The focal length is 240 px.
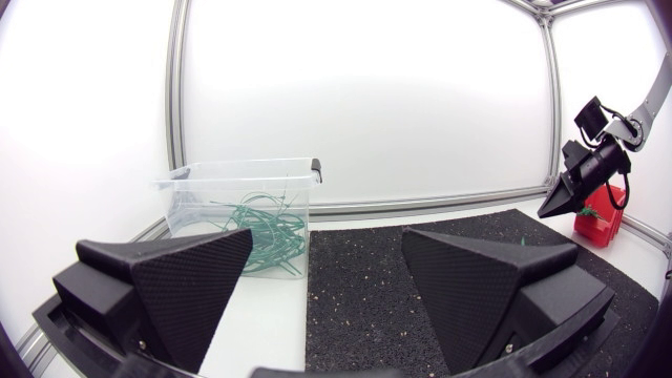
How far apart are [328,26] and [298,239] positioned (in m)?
0.526

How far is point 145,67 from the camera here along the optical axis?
41.3 centimetres

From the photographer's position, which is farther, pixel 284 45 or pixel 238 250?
pixel 284 45

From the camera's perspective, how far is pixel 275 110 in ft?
1.927

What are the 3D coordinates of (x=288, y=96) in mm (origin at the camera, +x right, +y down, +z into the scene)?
(-96, -191, 581)

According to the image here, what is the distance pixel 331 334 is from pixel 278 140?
477 mm

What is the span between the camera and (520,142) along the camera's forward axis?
64.0 centimetres

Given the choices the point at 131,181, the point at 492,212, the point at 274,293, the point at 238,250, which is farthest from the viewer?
the point at 492,212

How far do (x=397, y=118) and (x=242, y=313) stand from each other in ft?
1.855

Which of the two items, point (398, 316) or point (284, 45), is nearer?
point (398, 316)

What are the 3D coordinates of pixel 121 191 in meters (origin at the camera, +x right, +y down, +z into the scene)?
(-0.427, 0.043, 0.360)

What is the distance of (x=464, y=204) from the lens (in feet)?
2.041

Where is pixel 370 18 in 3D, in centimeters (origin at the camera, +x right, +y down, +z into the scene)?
(12.0, -41.5, 54.5)

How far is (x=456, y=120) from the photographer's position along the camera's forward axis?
0.614 metres

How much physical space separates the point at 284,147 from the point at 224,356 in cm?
49.7

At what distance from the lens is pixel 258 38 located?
544 mm

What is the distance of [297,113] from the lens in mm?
592

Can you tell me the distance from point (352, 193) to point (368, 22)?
47.4 centimetres

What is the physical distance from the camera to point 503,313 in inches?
1.27

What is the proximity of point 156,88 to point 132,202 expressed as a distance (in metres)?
0.295

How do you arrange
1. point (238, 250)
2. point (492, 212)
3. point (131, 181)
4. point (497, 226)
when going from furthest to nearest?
point (492, 212) > point (497, 226) > point (131, 181) > point (238, 250)

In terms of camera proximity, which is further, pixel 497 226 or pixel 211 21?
pixel 211 21

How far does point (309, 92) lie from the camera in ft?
1.910
